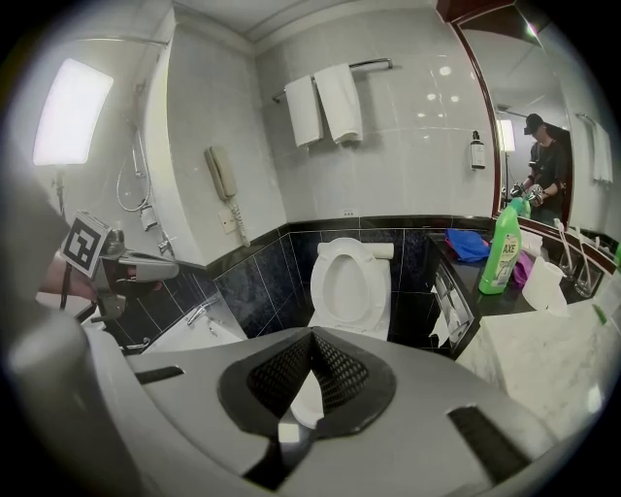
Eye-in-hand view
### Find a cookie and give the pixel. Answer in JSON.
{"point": null}

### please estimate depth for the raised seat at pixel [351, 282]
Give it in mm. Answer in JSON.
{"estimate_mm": 661}

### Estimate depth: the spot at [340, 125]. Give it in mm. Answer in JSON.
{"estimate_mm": 499}

